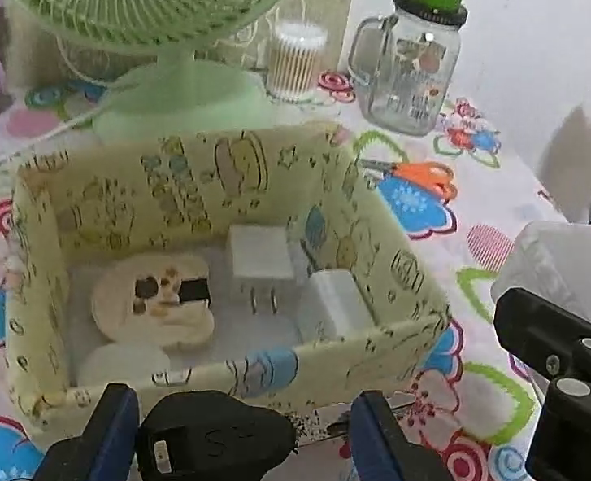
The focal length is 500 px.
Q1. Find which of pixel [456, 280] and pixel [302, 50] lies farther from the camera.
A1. Pixel [302, 50]

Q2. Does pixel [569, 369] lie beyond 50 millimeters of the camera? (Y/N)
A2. Y

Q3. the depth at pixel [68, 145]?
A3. 428 millimeters

